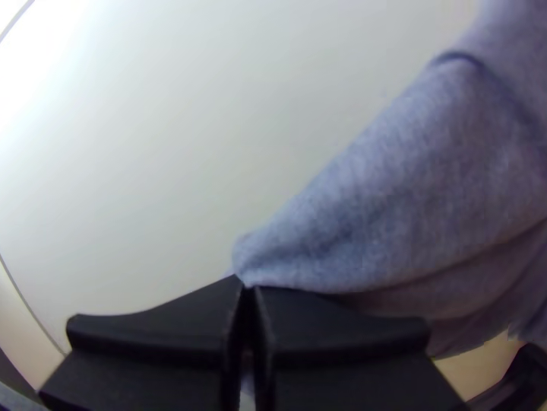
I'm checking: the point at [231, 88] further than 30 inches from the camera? no
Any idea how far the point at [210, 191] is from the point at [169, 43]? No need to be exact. Just about 12 inches.
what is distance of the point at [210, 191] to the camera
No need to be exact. Its depth is about 18 inches.
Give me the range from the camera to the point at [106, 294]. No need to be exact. The camera is 19 inches from the point at [106, 294].
